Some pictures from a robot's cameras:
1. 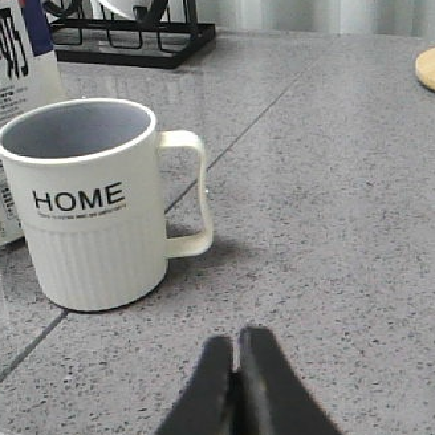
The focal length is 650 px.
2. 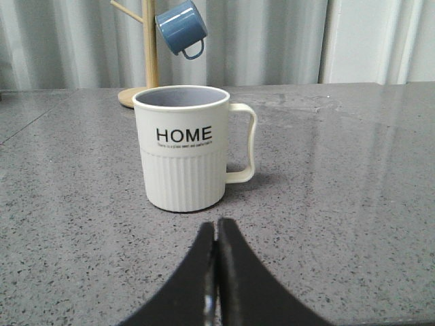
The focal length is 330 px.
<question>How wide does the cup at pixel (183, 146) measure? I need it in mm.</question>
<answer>104</answer>
